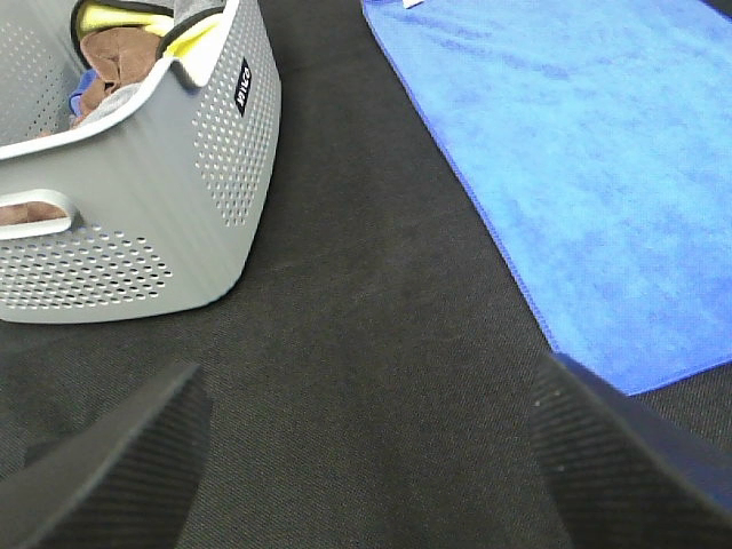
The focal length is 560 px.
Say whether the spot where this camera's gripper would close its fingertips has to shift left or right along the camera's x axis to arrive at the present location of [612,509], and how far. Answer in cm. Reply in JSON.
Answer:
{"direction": "right", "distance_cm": 3.8}

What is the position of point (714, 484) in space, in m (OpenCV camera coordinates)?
(0.044, 0.029, 0.071)

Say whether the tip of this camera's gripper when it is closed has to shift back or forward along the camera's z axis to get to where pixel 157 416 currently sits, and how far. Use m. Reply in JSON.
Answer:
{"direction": "back", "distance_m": 0.026}

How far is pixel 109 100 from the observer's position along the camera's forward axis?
1.757 ft

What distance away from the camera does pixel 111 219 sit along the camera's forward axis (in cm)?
36.6

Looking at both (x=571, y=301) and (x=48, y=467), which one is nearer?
(x=48, y=467)

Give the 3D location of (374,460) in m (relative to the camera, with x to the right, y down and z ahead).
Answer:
(0.007, 0.134, 0.361)

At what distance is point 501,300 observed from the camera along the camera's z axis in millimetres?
419

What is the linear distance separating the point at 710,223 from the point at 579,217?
0.304 feet

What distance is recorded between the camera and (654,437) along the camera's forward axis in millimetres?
84

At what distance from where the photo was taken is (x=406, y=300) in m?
0.43

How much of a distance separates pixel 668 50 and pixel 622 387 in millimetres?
376

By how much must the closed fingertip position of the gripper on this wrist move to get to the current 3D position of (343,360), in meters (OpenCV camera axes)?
(-0.015, 0.049, 0.289)

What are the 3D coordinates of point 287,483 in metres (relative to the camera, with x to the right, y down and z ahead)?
(-0.048, 0.149, 0.361)

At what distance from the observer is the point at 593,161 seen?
19.29 inches

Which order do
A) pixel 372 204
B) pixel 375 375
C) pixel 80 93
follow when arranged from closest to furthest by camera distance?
pixel 375 375 < pixel 372 204 < pixel 80 93

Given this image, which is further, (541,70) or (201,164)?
(541,70)

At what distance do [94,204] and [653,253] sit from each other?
39.0 cm

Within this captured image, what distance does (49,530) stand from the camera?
2.50 inches

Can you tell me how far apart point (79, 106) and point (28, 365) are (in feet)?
0.92

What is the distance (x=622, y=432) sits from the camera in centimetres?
8.5

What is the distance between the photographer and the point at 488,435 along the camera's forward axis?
0.36 meters

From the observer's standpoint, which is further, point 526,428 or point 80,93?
point 80,93

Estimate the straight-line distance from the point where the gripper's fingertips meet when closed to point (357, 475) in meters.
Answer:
0.26

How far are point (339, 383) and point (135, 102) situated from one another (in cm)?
22.4

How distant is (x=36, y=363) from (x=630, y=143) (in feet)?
1.73

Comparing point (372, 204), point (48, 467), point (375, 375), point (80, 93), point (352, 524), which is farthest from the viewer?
point (80, 93)
